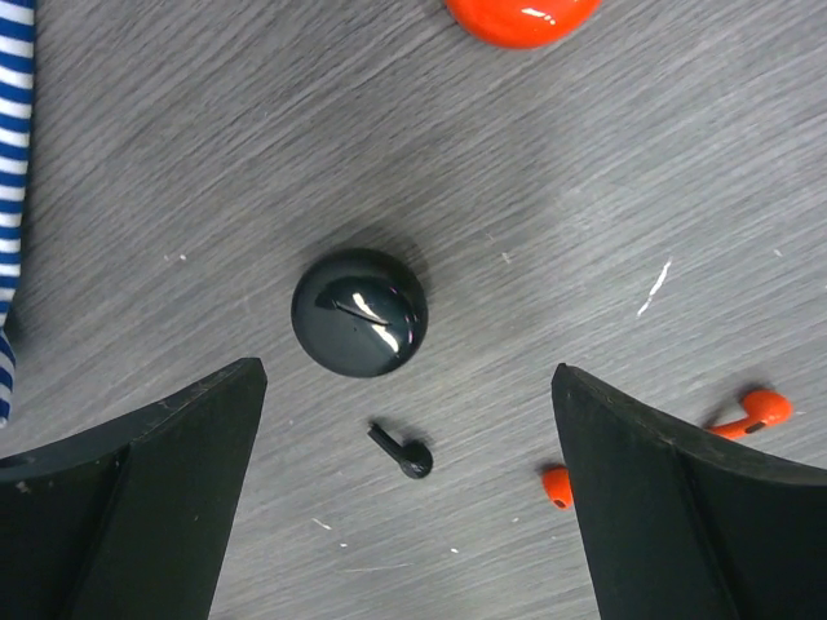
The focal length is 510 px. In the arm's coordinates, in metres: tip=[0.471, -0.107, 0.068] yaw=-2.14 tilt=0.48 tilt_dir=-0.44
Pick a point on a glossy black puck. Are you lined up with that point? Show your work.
Glossy black puck: at (359, 309)
Going straight down, the gripper lands at: (413, 328)
Offset right in the image ≈ -0.018 m
Offset up in the image ≈ 0.008 m
Image right, in the arm's axes = (cos(yaw), sin(yaw)) = (cos(-2.14), sin(-2.14)) = (-0.539, -0.842)
Image up, in the arm's axes = (-sin(yaw), cos(yaw)) = (0.842, -0.539)
Move = offset right × image right + offset up × image up = -0.018 × (-0.539, -0.842) + 0.008 × (0.842, -0.539) = (0.016, 0.011) m
New position = tip + move = (0.471, -0.107) + (0.016, 0.011) = (0.487, -0.096) m
Distance to move = √(0.016² + 0.011²) = 0.019 m
Lined up (within 0.02 m)? 0.019 < 0.02, so yes
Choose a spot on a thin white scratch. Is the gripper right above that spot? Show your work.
Thin white scratch: at (664, 271)
Going straight down, the gripper lands at: (413, 328)
Offset right in the image ≈ 0.089 m
Offset up in the image ≈ 0.017 m
Image right, in the arm's axes = (cos(yaw), sin(yaw)) = (cos(-2.14), sin(-2.14)) = (-0.539, -0.842)
Image up, in the arm's axes = (-sin(yaw), cos(yaw)) = (0.842, -0.539)
Move = offset right × image right + offset up × image up = 0.089 × (-0.539, -0.842) + 0.017 × (0.842, -0.539) = (-0.034, -0.084) m
New position = tip + move = (0.471, -0.107) + (-0.034, -0.084) = (0.437, -0.191) m
Distance to move = √((-0.034)² + (-0.084)²) = 0.091 m
Lined up (within 0.02 m)? 0.091 ≥ 0.02, so no
